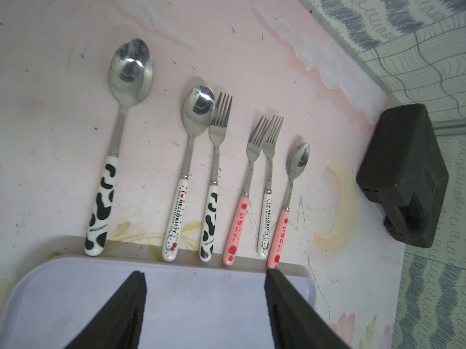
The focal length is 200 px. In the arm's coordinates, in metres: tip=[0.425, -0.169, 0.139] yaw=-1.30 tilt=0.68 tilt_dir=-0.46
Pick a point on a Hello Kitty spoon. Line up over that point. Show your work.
Hello Kitty spoon: pixel (185, 178)
Where the gripper would land: (149, 224)
Error right in the image ≈ 0.036 m
Error up in the image ≈ 0.045 m
Image right, in the arm's axes = (cos(yaw), sin(yaw)) = (cos(-1.30), sin(-1.30)) = (0.267, -0.964)
Image up, in the arm's axes = (-sin(yaw), cos(yaw)) = (0.964, 0.267)
Move = error right × image right + error up × image up = 0.036 × (0.267, -0.964) + 0.045 × (0.964, 0.267) = (0.053, -0.023) m
Target = tip + move = (0.425, -0.169) + (0.053, -0.023) = (0.478, -0.192) m
Length of the move = √(0.053² + (-0.023)²) = 0.058 m
Lined up already (within 0.02 m)? 0.058 ≥ 0.02, so no
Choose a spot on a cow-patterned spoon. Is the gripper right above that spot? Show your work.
Cow-patterned spoon: pixel (114, 153)
Where the gripper would land: (149, 224)
Error right in the image ≈ -0.034 m
Error up in the image ≈ 0.068 m
Image right, in the arm's axes = (cos(yaw), sin(yaw)) = (cos(-1.30), sin(-1.30)) = (0.267, -0.964)
Image up, in the arm's axes = (-sin(yaw), cos(yaw)) = (0.964, 0.267)
Move = error right × image right + error up × image up = -0.034 × (0.267, -0.964) + 0.068 × (0.964, 0.267) = (0.056, 0.051) m
Target = tip + move = (0.425, -0.169) + (0.056, 0.051) = (0.481, -0.118) m
Length of the move = √(0.056² + 0.051²) = 0.076 m
Lined up (within 0.02 m)? 0.076 ≥ 0.02, so no
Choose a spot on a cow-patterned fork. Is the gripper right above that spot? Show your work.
Cow-patterned fork: pixel (214, 182)
Where the gripper would land: (149, 224)
Error right in the image ≈ 0.073 m
Error up in the image ≈ 0.040 m
Image right, in the arm's axes = (cos(yaw), sin(yaw)) = (cos(-1.30), sin(-1.30)) = (0.267, -0.964)
Image up, in the arm's axes = (-sin(yaw), cos(yaw)) = (0.964, 0.267)
Move = error right × image right + error up × image up = 0.073 × (0.267, -0.964) + 0.040 × (0.964, 0.267) = (0.058, -0.060) m
Target = tip + move = (0.425, -0.169) + (0.058, -0.060) = (0.483, -0.229) m
Length of the move = √(0.058² + (-0.060)²) = 0.083 m
Lined up (within 0.02 m)? 0.083 ≥ 0.02, so no
